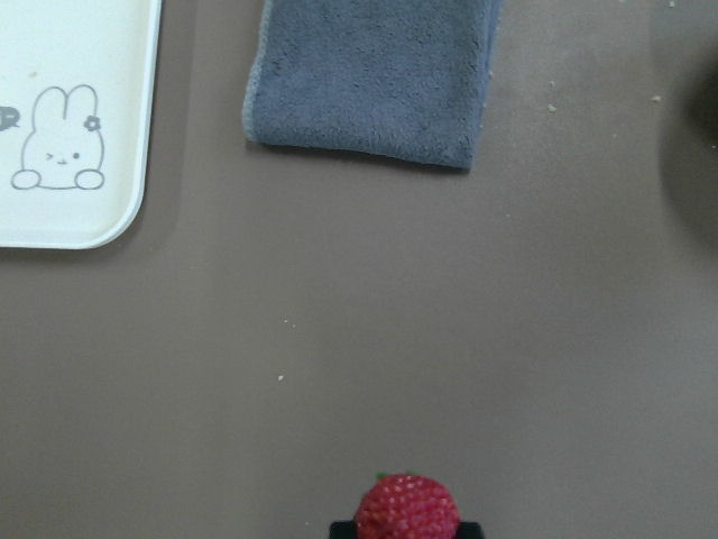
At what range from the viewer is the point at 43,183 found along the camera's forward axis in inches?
12.03

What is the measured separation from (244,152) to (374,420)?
0.162 m

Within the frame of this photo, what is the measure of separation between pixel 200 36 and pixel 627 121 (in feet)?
0.792

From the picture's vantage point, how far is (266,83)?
0.917 feet

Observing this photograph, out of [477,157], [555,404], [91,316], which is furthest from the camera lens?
[91,316]

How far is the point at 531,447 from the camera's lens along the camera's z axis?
249mm

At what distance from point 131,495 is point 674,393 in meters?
0.279

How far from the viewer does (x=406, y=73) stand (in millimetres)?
272

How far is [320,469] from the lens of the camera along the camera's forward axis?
26.3 cm

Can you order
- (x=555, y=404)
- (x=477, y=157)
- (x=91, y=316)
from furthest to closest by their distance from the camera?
(x=91, y=316) > (x=477, y=157) > (x=555, y=404)

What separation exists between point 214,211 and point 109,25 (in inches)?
5.46

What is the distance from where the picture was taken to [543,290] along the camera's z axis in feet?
0.846

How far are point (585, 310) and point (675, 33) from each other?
5.85 inches

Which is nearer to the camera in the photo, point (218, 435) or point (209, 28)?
point (218, 435)

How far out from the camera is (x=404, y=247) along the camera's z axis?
27.1cm

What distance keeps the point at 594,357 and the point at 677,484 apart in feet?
0.219

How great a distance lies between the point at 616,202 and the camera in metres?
0.257

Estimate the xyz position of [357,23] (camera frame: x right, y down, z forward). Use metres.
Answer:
(-0.002, -0.132, 0.280)

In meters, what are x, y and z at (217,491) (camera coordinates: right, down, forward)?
(-0.075, 0.116, 0.270)

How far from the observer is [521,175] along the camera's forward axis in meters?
0.266

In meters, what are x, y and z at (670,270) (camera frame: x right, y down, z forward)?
(0.150, 0.001, 0.250)

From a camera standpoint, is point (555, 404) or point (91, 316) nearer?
point (555, 404)

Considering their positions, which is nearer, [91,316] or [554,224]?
[554,224]
